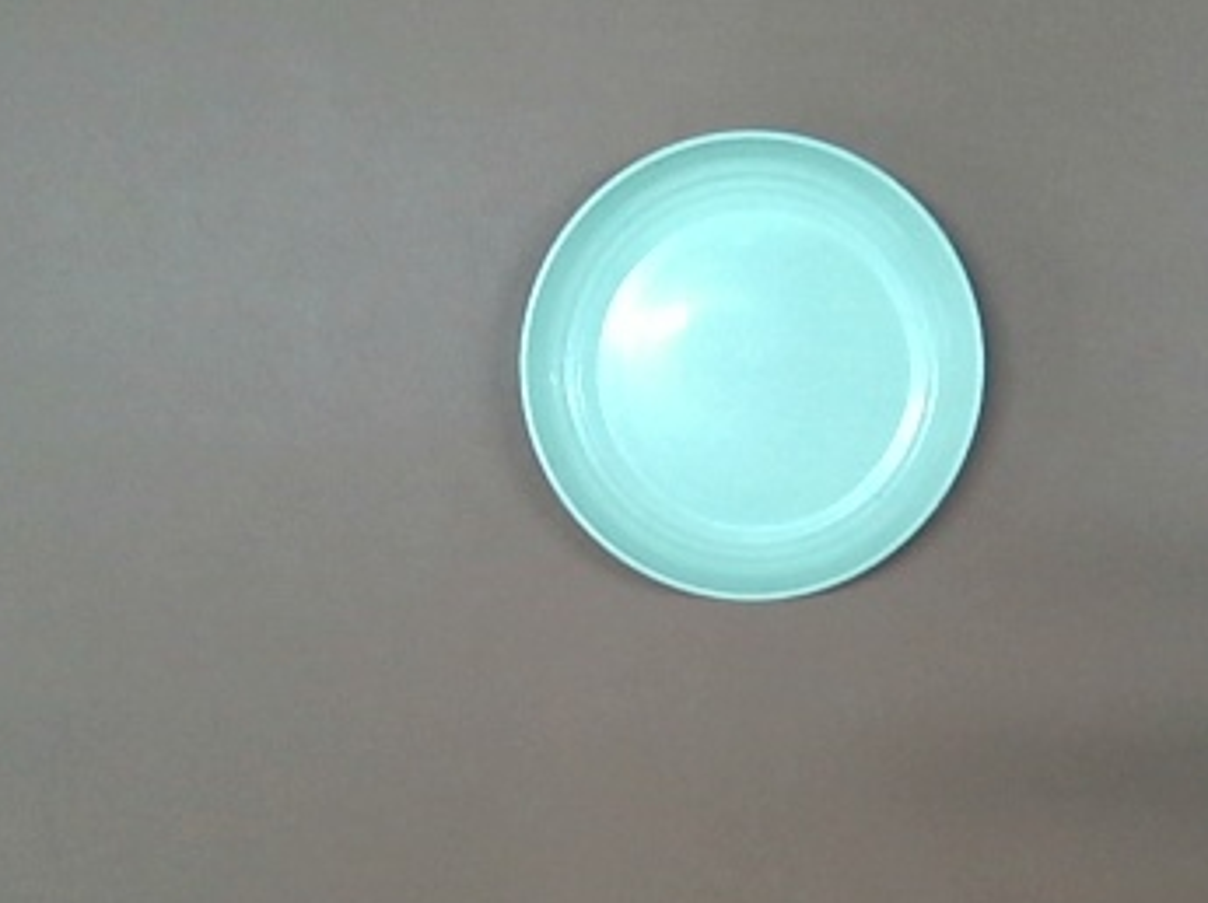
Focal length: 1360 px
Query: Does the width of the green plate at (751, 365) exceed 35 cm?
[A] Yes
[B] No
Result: B
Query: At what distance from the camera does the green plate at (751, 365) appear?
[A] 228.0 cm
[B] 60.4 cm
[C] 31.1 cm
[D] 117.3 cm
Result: B
